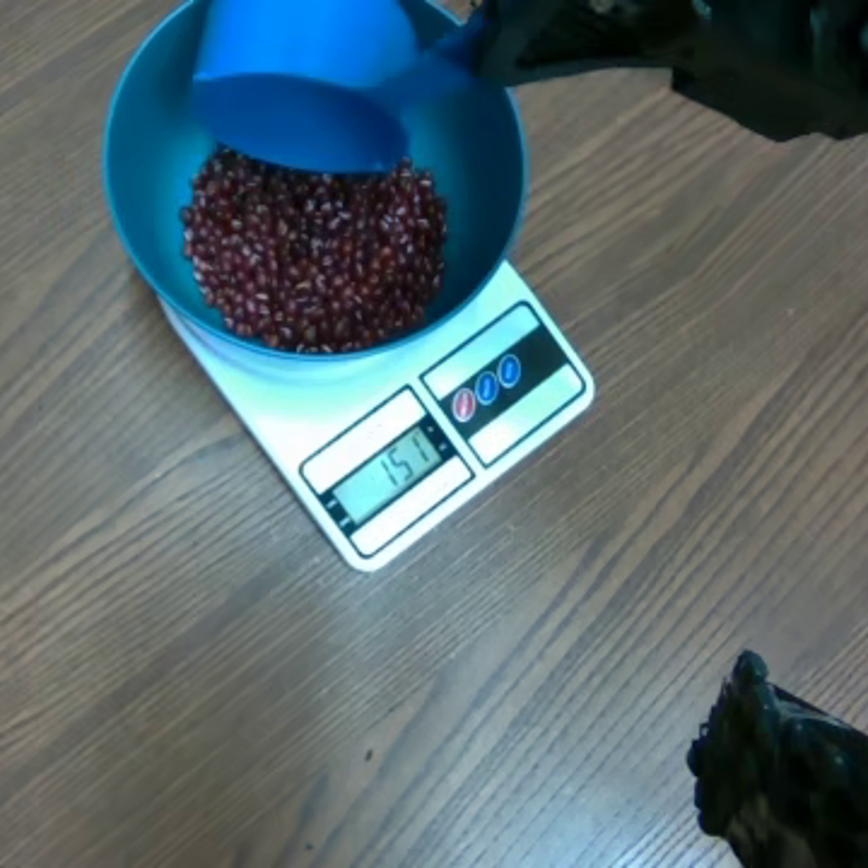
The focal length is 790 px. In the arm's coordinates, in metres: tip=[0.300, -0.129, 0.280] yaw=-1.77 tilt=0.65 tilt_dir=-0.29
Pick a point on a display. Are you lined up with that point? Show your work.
Display: pixel (391, 471)
Where the gripper would land if it went straight down: (308, 618)
Gap right in the picture ~ 0.038 m
Gap up in the picture ~ 0.069 m
Picture right, in the arm's axes = (cos(yaw), sin(yaw)) = (cos(-1.77), sin(-1.77)) = (-0.198, -0.980)
Picture up, in the arm's axes = (-sin(yaw), cos(yaw)) = (0.980, -0.198)
Move = gap right * picture right + gap up * picture up = 0.038 * (-0.198, -0.980) + 0.069 * (0.980, -0.198) = (0.060, -0.051) m
New position = tip + move = (0.300, -0.129) + (0.060, -0.051) = (0.360, -0.180) m
Distance to move = sqrt(0.060**2 + (-0.051)**2) = 0.079 m
Lined up (within 0.02 m)? 0.079 >= 0.02, so no
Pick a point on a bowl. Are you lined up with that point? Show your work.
Bowl: pixel (468, 131)
Where the gripper would land if it went straight down: (308, 618)
Gap right in the picture ~ 0.066 m
Gap up in the picture ~ 0.213 m
Picture right, in the arm's axes = (cos(yaw), sin(yaw)) = (cos(-1.77), sin(-1.77)) = (-0.198, -0.980)
Picture up, in the arm's axes = (-sin(yaw), cos(yaw)) = (0.980, -0.198)
Move = gap right * picture right + gap up * picture up = 0.066 * (-0.198, -0.980) + 0.213 * (0.980, -0.198) = (0.196, -0.107) m
New position = tip + move = (0.300, -0.129) + (0.196, -0.107) = (0.496, -0.236) m
Distance to move = sqrt(0.196**2 + (-0.107)**2) = 0.223 m
Lined up (within 0.02 m)? 0.223 >= 0.02, so no
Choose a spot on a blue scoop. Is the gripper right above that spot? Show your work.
Blue scoop: pixel (317, 68)
Where the gripper would land if it went straight down: (308, 618)
Gap right in the picture ~ -0.002 m
Gap up in the picture ~ 0.184 m
Picture right, in the arm's axes = (cos(yaw), sin(yaw)) = (cos(-1.77), sin(-1.77)) = (-0.198, -0.980)
Picture up, in the arm's axes = (-sin(yaw), cos(yaw)) = (0.980, -0.198)
Move = gap right * picture right + gap up * picture up = -0.002 * (-0.198, -0.980) + 0.184 * (0.980, -0.198) = (0.181, -0.034) m
New position = tip + move = (0.300, -0.129) + (0.181, -0.034) = (0.481, -0.163) m
Distance to move = sqrt(0.181**2 + (-0.034)**2) = 0.184 m
Lined up (within 0.02 m)? 0.184 >= 0.02, so no
